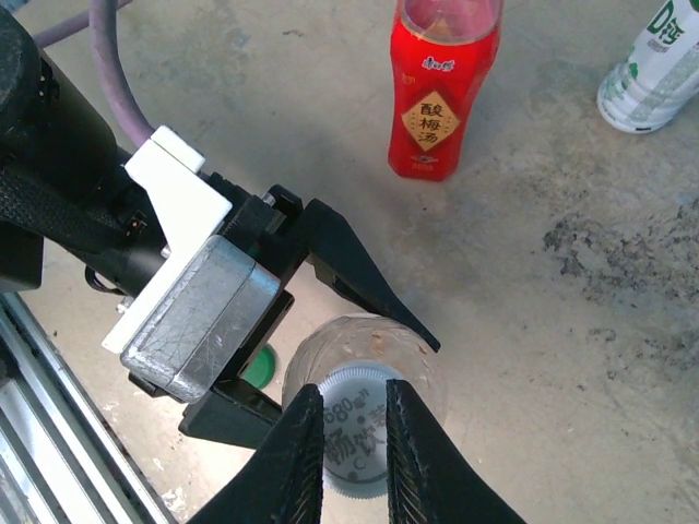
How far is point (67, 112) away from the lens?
14.7 cm

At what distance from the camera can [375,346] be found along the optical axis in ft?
0.54

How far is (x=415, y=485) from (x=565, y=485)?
0.33 m

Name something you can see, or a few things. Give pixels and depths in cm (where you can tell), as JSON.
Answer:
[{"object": "white cap", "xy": [356, 435], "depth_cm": 10.1}, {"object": "clear bottle", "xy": [423, 377]}]

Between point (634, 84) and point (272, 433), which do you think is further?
point (634, 84)

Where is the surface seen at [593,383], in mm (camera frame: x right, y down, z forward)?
(194, 99, 338)

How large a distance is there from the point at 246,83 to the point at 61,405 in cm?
34.6

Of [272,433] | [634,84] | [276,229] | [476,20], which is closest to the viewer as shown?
[272,433]

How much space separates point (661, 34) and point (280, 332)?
1.201 ft

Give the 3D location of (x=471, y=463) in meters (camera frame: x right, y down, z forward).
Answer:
(0.095, 0.159, 0.331)

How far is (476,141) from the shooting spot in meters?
0.40

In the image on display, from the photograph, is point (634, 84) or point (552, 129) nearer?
point (634, 84)

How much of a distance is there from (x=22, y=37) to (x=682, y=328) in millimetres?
444

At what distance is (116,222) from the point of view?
0.17 meters

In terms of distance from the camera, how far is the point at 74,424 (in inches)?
14.39

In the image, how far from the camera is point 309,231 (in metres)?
0.18

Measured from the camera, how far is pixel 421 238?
1.242ft

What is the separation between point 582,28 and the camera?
419 millimetres
